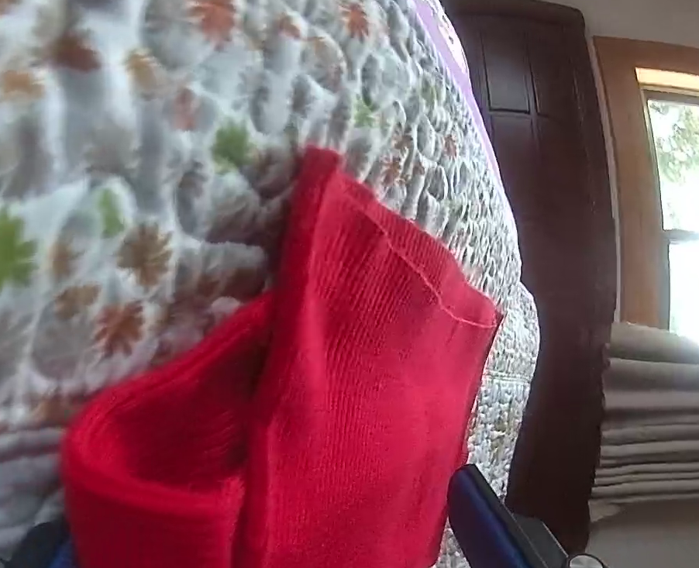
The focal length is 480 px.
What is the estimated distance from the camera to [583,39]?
1.348 m

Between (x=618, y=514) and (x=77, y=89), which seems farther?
(x=618, y=514)

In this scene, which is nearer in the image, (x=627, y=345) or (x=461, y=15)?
(x=627, y=345)

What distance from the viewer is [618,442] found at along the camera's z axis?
1.199 meters

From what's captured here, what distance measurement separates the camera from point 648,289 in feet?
4.330

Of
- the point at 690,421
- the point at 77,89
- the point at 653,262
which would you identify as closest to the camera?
the point at 77,89

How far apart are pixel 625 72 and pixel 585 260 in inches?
28.63

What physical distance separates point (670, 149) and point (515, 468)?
4.073 ft

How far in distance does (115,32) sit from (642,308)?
63.18 inches

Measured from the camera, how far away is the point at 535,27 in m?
1.355

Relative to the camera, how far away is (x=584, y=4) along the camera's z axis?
1.377 m

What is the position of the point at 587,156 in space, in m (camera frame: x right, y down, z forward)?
(0.753, -0.413, 1.328)

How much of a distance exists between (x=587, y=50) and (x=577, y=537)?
1597mm

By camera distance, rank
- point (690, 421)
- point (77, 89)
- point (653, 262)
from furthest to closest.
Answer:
point (653, 262)
point (690, 421)
point (77, 89)

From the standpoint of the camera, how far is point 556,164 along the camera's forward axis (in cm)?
133.0

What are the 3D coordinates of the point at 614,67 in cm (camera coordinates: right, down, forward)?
(94.1, -77.4, 135.3)

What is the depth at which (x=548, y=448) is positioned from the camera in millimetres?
1294

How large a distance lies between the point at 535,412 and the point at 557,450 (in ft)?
0.474

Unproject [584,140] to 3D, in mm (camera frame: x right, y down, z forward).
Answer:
(753, -468, 1332)

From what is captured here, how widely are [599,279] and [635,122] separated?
581 mm

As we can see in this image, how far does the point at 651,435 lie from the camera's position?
1.170 metres

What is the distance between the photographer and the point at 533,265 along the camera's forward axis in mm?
1320

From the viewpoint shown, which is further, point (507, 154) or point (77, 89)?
point (507, 154)
